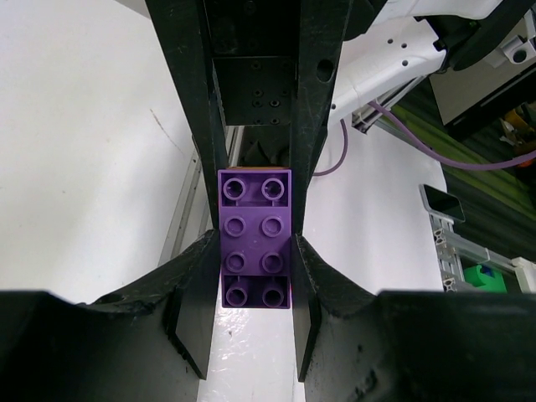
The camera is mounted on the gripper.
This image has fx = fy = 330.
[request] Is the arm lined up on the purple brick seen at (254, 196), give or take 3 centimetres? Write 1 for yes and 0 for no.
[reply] 1
